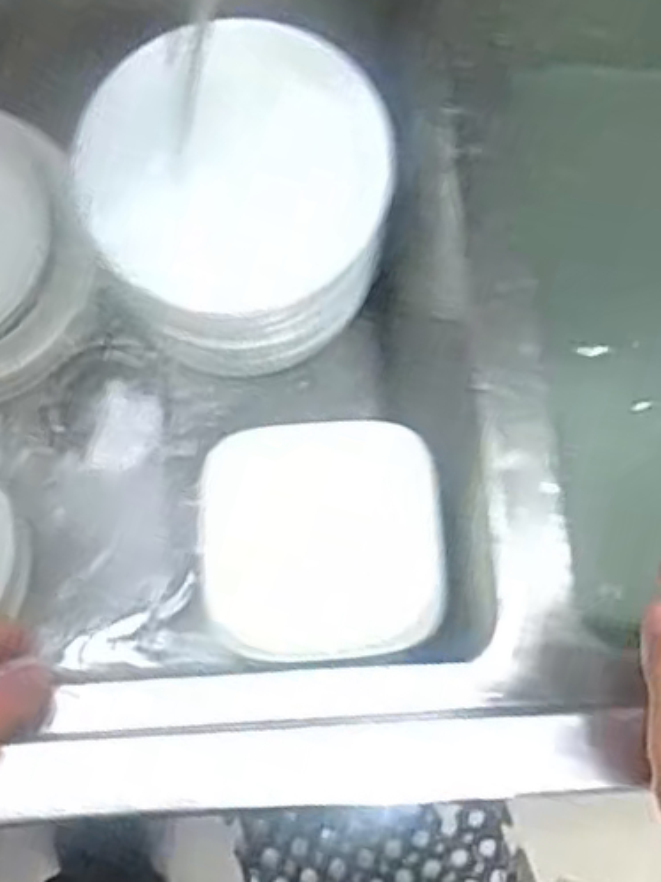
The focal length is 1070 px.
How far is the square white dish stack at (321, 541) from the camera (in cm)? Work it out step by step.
Edge pixels: (196, 541), (443, 541)
True size ≈ 16.0 cm
Size in the image = 443 - 196 = 247 px
Depth = focal length × true size / size in the image = 1070 × 16.0 / 247 = 69.3 cm
